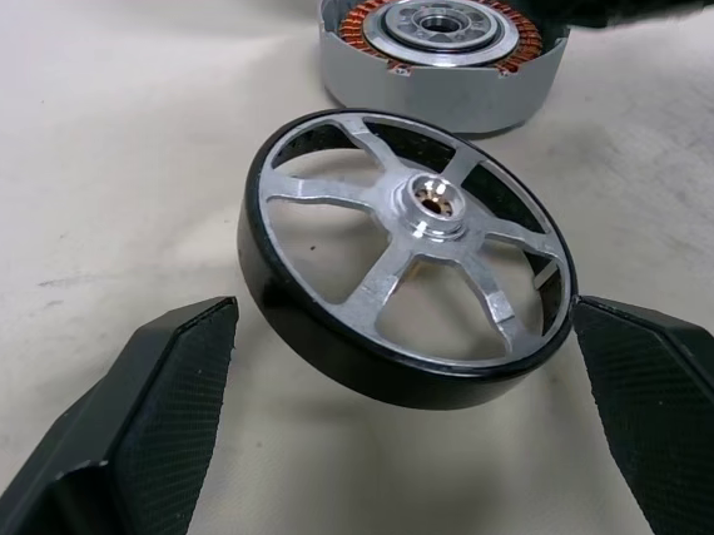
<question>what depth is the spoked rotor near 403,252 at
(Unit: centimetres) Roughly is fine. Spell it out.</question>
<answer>ten centimetres</answer>
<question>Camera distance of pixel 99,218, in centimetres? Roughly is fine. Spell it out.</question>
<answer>fourteen centimetres</answer>
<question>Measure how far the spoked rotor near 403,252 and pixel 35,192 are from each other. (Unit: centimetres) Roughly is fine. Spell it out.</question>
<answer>twelve centimetres</answer>
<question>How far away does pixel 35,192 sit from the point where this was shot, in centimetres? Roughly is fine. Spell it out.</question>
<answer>fifteen centimetres</answer>
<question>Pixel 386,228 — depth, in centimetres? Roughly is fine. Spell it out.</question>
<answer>eleven centimetres</answer>
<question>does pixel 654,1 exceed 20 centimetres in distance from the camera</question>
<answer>no</answer>
